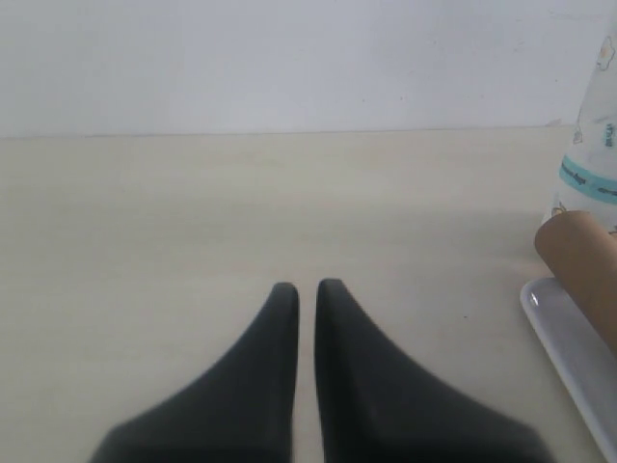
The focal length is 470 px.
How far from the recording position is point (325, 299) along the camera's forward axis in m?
0.10

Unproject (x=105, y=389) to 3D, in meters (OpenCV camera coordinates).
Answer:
(-0.135, 0.120, 0.322)

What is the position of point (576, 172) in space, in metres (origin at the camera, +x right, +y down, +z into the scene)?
(0.229, -0.032, 0.407)

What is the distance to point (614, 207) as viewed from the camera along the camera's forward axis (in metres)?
0.39

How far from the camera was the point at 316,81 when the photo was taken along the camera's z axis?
637mm

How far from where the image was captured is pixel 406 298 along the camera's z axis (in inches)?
15.30

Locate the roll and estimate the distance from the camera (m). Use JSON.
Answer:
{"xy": [586, 265], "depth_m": 0.331}

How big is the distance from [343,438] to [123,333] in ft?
1.09

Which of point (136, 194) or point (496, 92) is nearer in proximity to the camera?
point (136, 194)

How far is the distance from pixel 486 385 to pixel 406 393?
0.28m

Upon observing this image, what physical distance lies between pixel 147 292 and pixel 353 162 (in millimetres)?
305

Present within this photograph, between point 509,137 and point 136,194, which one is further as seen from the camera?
point 509,137

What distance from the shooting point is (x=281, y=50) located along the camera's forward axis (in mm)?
613

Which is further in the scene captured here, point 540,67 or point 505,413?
point 540,67

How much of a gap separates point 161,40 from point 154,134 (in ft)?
0.44

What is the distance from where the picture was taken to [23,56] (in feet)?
2.01

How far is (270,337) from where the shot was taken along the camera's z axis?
0.09m

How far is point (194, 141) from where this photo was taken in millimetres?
663
